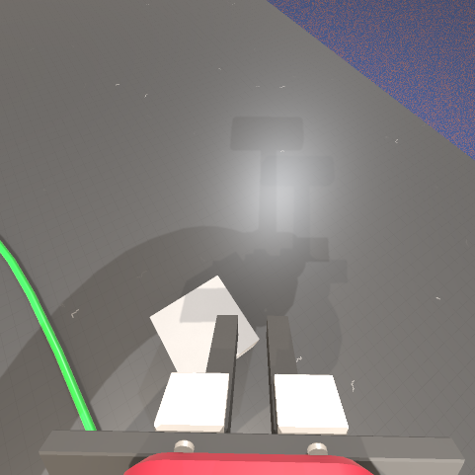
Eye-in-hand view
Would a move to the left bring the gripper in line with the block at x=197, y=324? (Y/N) Y
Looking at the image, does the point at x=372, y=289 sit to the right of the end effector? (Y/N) Y
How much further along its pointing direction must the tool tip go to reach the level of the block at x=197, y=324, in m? Estimated 0.029 m.
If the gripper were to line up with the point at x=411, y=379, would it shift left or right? right
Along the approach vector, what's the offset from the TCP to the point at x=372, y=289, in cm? 9.7 cm in the pointing direction.
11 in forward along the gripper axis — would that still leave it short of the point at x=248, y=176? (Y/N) N
